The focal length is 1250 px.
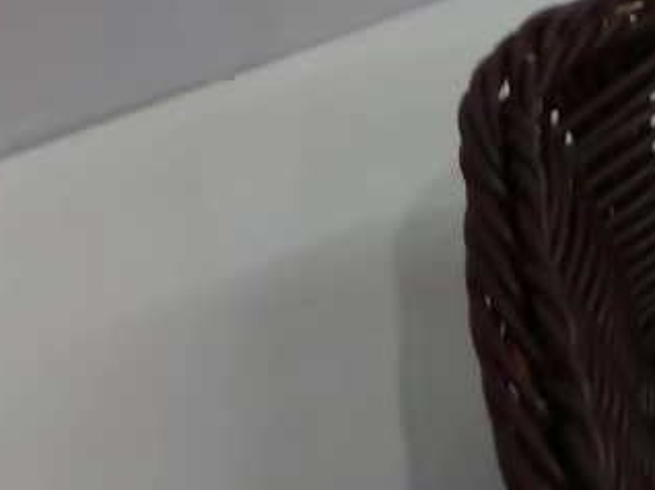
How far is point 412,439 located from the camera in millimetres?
329

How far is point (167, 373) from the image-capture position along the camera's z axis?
34.7 centimetres

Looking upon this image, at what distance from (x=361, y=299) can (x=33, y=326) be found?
0.093m

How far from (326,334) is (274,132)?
0.075 m

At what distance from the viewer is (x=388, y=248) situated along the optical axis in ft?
1.197

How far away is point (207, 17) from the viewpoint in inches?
14.81

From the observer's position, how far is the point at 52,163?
1.281ft

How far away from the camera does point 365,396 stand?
1.108 feet

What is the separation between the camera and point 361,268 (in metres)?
0.361

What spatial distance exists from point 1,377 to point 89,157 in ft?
0.250

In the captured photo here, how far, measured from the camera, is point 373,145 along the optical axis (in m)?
0.386

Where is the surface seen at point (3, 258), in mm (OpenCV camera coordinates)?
(-96, 4, 375)

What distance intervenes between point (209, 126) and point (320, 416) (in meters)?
0.108

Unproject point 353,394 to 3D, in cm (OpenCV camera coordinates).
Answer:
(0.7, 4.0, 33.8)

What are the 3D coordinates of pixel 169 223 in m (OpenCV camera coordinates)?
(-0.047, -0.007, 0.376)

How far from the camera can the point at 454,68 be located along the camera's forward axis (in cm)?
40.0

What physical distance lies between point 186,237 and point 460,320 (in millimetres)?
85

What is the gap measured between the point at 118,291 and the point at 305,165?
0.068 metres
